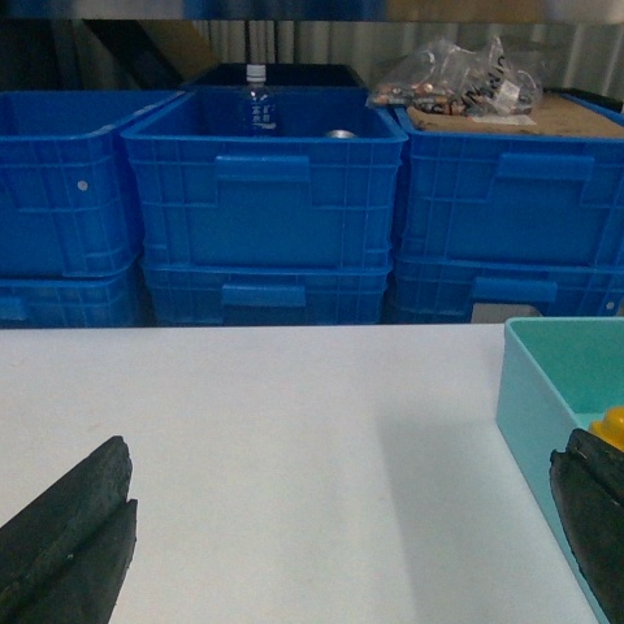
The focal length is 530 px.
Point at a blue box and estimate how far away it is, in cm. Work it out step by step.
Position in the image: (294, 200)
Opposite edges: (137, 179), (395, 179)
Size in the image = 395 - 137 = 258 px
Actual size ≈ 29.2 cm
Depth = focal length * actual size / size in the image = 530 * 29.2 / 258 = 60.0 cm
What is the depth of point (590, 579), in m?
0.09
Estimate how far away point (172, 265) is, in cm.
64.8
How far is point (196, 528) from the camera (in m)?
0.38
